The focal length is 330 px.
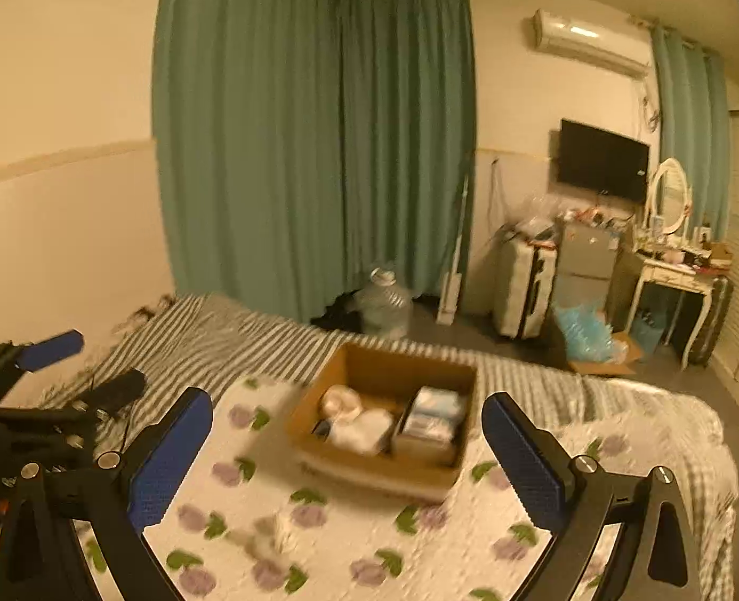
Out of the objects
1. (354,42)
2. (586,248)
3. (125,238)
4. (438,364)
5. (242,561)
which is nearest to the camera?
(242,561)

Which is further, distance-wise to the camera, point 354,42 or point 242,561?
point 354,42

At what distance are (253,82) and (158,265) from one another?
0.859 meters

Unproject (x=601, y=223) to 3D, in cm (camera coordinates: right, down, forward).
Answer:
(137.3, -44.2, 154.3)

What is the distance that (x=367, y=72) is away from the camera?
1832 millimetres

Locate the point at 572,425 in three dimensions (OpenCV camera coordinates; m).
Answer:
(0.331, 0.201, 0.430)

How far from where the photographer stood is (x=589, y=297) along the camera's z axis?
1.612 meters

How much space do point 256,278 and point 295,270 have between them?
32.9 cm

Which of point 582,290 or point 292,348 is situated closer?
point 292,348

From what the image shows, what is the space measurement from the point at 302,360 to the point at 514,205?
1.816 meters

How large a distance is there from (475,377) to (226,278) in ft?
3.458

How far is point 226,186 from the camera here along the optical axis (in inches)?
42.44

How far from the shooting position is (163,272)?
795 millimetres

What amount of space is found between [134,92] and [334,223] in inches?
62.99

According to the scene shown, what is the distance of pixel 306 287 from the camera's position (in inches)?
72.98

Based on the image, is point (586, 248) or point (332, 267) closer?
point (586, 248)

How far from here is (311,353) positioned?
64.8 centimetres

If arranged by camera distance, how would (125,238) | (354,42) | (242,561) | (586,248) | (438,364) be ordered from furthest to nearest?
1. (354,42)
2. (586,248)
3. (125,238)
4. (438,364)
5. (242,561)

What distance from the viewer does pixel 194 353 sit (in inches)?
21.71

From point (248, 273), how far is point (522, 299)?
144.6cm

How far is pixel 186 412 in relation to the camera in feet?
0.273

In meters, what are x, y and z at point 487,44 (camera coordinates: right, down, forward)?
(0.789, -1.626, 1.536)

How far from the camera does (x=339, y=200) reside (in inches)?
84.12
